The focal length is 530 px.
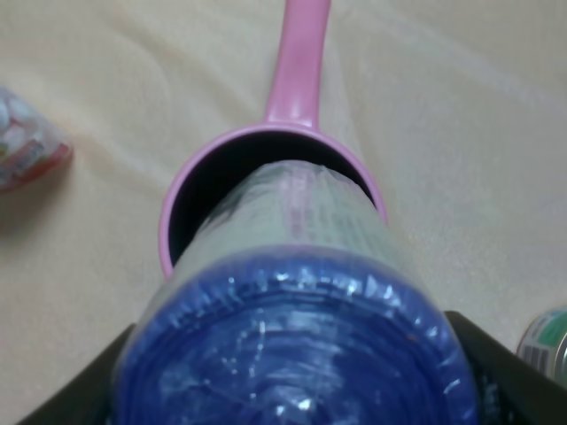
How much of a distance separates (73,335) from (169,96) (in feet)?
0.38

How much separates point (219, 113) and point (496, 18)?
0.479ft

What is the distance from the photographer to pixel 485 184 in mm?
259

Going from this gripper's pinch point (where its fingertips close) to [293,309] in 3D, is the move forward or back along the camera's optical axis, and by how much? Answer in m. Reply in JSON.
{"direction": "back", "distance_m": 0.057}

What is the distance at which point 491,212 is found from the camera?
258 millimetres

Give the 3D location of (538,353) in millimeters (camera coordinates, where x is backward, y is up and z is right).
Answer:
(-242, -62, 115)

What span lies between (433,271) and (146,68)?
0.542 feet

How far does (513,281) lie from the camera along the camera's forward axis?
0.837 ft

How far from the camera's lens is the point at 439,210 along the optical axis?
0.841 ft

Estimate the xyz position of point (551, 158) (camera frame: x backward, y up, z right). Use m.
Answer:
(-0.263, 0.028, 0.132)

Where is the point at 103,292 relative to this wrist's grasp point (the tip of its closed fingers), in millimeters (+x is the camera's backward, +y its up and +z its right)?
(-120, -4, -84)

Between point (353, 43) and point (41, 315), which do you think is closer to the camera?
point (41, 315)

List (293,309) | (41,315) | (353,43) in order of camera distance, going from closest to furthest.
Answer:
(293,309)
(41,315)
(353,43)

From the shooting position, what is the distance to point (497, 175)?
0.854ft

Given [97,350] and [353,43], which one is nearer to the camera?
[97,350]

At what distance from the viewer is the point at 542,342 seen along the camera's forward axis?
0.24m

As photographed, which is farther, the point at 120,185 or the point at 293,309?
the point at 120,185

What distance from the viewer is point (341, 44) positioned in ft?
0.85

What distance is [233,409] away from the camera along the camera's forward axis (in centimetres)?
6.3

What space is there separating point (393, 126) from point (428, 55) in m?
0.04

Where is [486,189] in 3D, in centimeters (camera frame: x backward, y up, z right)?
(-25.9, 1.2, 9.9)

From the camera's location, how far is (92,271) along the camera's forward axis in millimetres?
241

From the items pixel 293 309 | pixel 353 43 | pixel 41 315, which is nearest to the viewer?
pixel 293 309

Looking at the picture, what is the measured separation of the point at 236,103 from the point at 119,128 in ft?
0.18

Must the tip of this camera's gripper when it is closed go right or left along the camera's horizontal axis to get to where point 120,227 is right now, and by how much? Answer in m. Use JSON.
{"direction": "left", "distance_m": 0.078}

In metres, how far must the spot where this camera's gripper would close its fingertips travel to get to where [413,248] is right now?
0.15

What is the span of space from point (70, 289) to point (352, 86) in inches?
6.34
